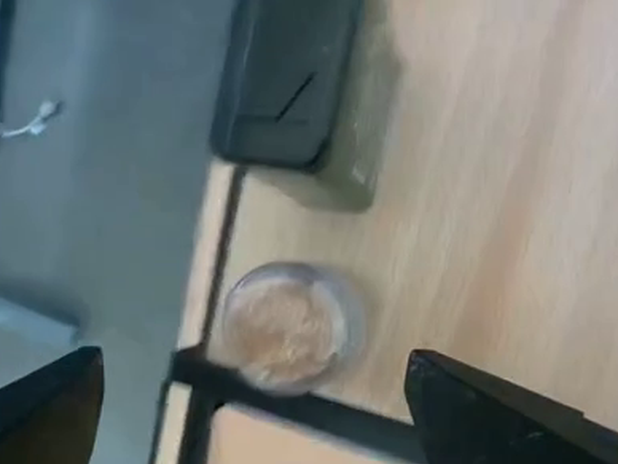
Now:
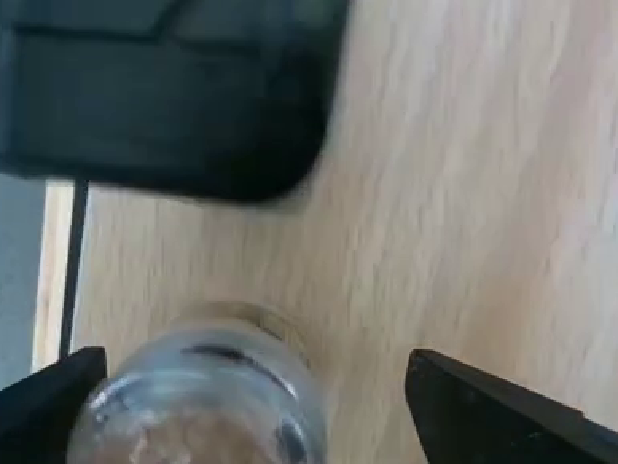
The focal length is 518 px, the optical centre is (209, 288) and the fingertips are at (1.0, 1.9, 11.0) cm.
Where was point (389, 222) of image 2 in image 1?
[421, 222]
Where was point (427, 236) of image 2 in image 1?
[445, 233]
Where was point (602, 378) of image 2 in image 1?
[565, 328]
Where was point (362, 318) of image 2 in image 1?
[400, 285]
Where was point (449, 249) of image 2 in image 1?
[458, 242]
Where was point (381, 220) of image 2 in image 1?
[416, 221]
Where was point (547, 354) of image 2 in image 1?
[525, 312]
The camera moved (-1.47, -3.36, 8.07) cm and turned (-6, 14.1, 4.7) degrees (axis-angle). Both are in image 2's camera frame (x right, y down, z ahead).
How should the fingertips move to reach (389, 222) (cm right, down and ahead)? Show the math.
In image 1: (421, 222)
Lens distortion: small
With the camera's turn undone = (421, 222) rotated by (6, -14.1, -4.7) degrees = (278, 160)
Parallax in x = 278 − 389 = -111 px
Pixels from centre = 278 − 209 = 69 px
Depth = (focal length × move right − pixels from centre × move ahead) / parallax = (518 × (-1.47) − 69 × 8.07) / (-111) = (-761.46 − 556.83) / (-111) = -1318.29 / (-111) = 11.9 cm
Right of the camera = (x − centre x) × depth / focal length = (389 − 209) × 11.9 / 518 = 4.1 cm
Down from the camera = (y − centre y) × depth / focal length = (222 − 288) × 11.9 / 518 = -1.5 cm
From the fingertips = (right, down, depth) − fingertips = (4.1, -1.5, 11.9) − (1.0, 1.9, 11.0) = (3.1, -3.4, 0.9) cm
Between the fingers? no
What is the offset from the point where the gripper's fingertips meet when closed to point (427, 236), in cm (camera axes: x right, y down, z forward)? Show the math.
In image 1: (445, 233)
Lens distortion: small
With the camera's turn undone = (445, 233) rotated by (6, -14.1, -4.7) degrees = (300, 170)
Parallax in x = 300 − 427 = -127 px
Pixels from centre = 300 − 209 = 91 px
Depth = (focal length × move right − pixels from centre × move ahead) / parallax = (518 × (-1.47) − 91 × 8.07) / (-127) = (-761.46 − 734.37) / (-127) = -1495.83 / (-127) = 11.8 cm
Right of the camera = (x − centre x) × depth / focal length = (427 − 209) × 11.8 / 518 = 5.0 cm
Down from the camera = (y − centre y) × depth / focal length = (236 − 288) × 11.8 / 518 = -1.2 cm
From the fingertips = (right, down, depth) − fingertips = (5.0, -1.2, 11.8) − (1.0, 1.9, 11.0) = (4.0, -3.1, 0.8) cm
Between the fingers? no
